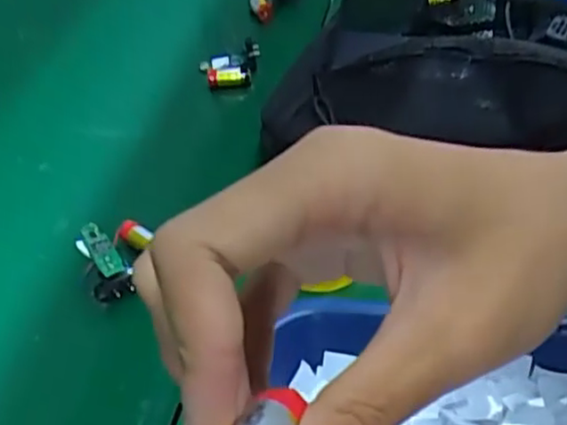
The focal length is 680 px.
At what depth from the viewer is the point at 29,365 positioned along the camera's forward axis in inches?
15.75

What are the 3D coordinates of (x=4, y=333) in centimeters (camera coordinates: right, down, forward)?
(-17.5, 7.7, 42.2)

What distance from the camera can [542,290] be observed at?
0.16m

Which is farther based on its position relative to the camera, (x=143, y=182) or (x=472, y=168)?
(x=143, y=182)

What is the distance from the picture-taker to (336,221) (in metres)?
0.15

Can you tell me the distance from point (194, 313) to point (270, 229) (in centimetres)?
2.4

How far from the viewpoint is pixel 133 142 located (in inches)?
23.06

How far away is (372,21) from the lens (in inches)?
21.47

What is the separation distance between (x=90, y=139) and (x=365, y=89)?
23.9 cm

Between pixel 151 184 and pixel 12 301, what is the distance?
0.19 m

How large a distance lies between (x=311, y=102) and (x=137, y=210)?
0.607 feet

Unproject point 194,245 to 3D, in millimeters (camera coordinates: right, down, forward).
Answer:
(-19, 7, 144)

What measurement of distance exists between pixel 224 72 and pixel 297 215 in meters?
0.47

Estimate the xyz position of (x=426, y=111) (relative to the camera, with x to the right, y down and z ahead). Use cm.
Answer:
(10.0, -7.0, 48.0)

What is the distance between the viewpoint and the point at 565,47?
44.6 centimetres

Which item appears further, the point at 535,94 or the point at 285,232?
the point at 535,94

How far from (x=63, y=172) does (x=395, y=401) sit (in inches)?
17.92

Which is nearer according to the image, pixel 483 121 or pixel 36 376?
pixel 36 376

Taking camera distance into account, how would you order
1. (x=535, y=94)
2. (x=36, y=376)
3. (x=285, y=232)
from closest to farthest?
(x=285, y=232) < (x=36, y=376) < (x=535, y=94)

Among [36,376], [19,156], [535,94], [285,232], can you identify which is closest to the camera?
[285,232]

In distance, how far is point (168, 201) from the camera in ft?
1.96

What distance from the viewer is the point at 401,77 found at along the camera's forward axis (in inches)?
18.62

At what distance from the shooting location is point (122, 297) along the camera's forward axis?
423 millimetres
